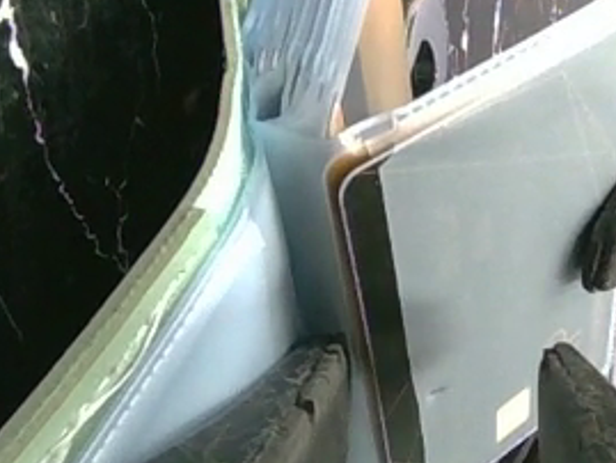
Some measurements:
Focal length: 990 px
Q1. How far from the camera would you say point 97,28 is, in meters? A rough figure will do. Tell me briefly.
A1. Estimated at 0.14m.

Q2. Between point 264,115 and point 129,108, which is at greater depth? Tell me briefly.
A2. Farther: point 129,108

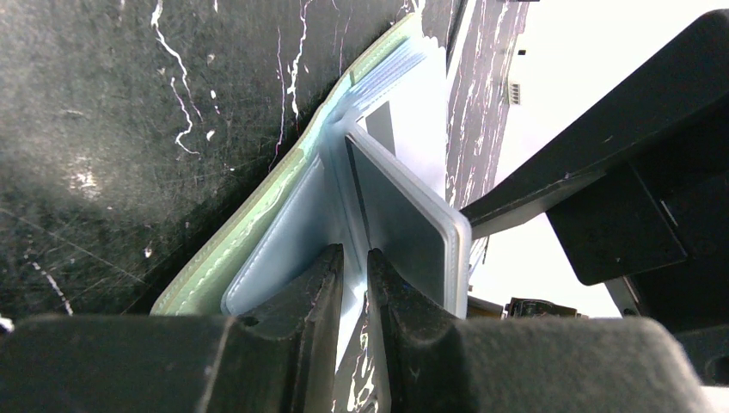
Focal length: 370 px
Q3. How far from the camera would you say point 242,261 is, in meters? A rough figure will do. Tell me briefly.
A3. Estimated at 0.09m.

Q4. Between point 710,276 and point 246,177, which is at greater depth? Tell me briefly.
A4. Farther: point 710,276

